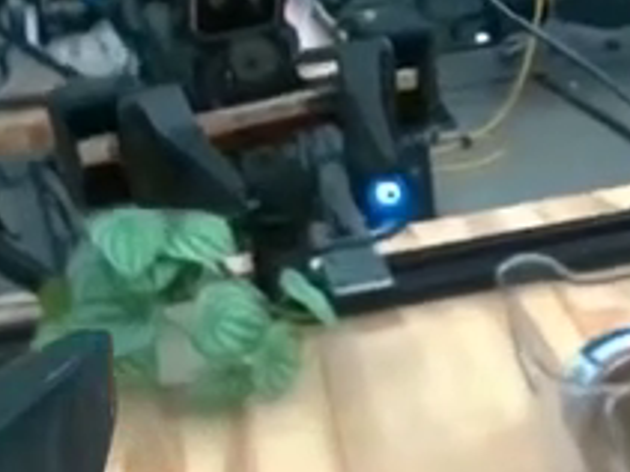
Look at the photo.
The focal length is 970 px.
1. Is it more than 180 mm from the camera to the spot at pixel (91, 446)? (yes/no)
No.
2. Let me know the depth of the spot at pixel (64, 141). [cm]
About 43.5 cm.
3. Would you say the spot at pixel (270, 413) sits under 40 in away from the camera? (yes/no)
Yes.
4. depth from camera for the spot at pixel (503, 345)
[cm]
About 73.2 cm.
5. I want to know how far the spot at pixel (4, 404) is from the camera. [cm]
About 8.5 cm.
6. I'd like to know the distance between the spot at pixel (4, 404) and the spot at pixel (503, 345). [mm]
About 672 mm.
